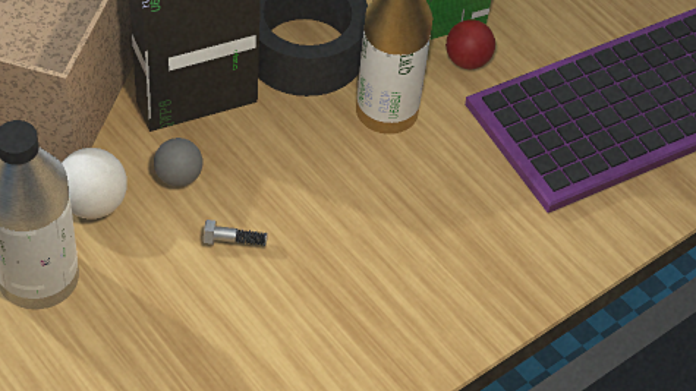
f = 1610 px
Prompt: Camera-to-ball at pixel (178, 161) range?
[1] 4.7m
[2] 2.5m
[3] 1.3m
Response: [3]

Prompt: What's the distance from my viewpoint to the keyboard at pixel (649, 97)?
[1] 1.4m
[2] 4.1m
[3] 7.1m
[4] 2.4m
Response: [1]

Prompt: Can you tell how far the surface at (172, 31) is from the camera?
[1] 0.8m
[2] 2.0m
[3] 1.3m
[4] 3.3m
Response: [3]

